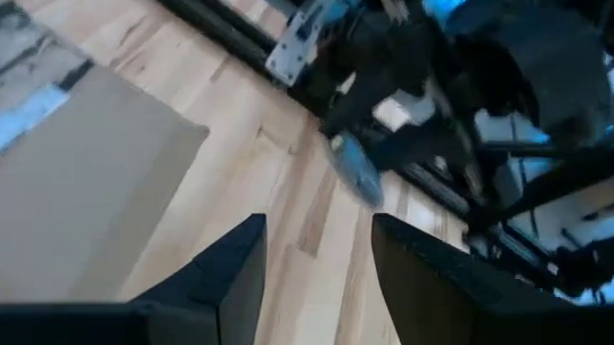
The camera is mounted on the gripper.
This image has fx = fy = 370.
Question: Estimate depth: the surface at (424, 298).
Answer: 76 mm

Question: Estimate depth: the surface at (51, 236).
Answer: 199 mm

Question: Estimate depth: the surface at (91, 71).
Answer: 259 mm

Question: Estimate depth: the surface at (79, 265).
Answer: 200 mm

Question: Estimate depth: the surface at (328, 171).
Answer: 523 mm

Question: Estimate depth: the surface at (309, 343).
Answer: 377 mm

